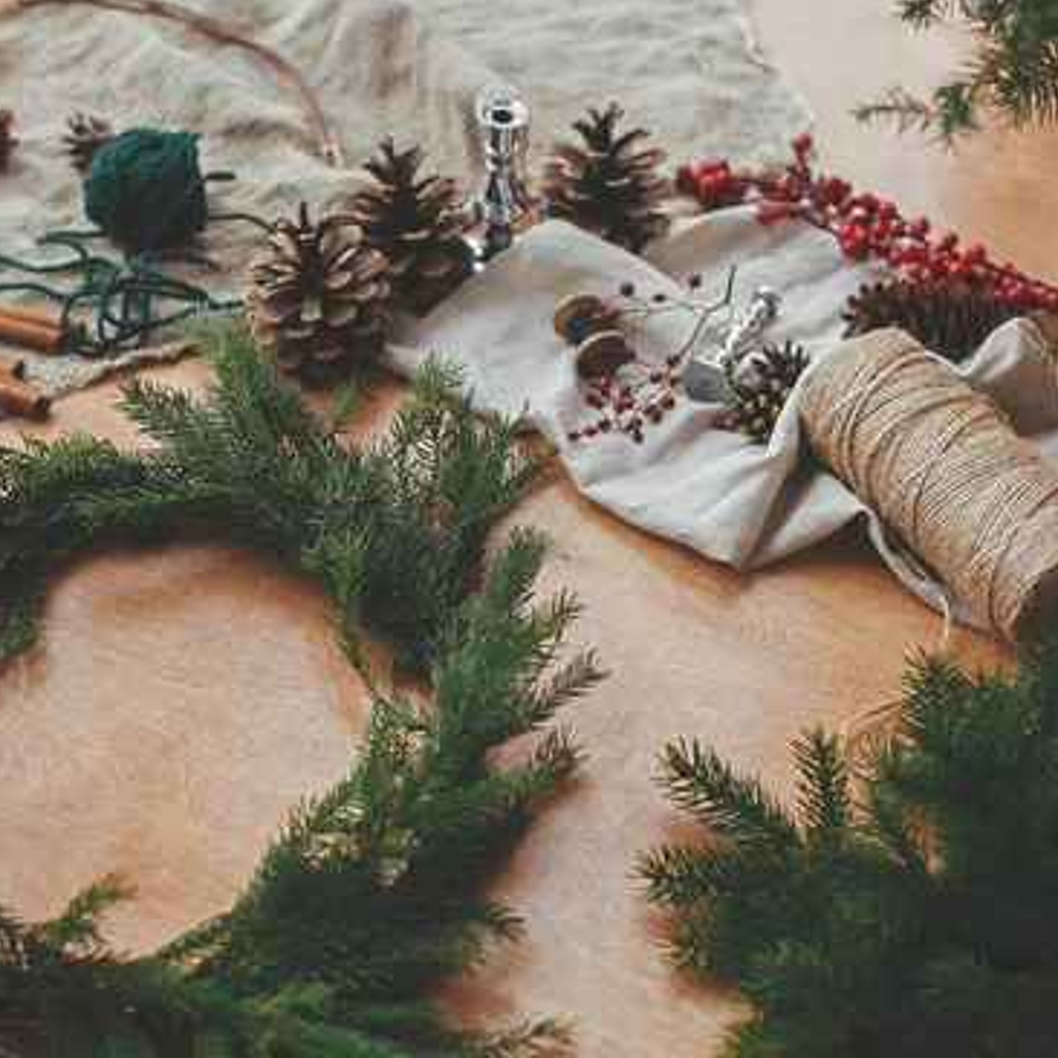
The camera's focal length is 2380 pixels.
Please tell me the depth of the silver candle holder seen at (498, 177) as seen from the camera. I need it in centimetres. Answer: 117.3
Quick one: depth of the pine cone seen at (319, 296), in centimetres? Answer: 113.0
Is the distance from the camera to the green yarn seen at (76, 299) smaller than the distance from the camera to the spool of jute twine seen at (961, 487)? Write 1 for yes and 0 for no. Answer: 0
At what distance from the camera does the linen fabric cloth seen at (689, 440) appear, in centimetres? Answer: 111.2
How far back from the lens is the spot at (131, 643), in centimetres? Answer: 104.0
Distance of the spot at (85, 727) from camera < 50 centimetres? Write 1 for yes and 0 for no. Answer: 0
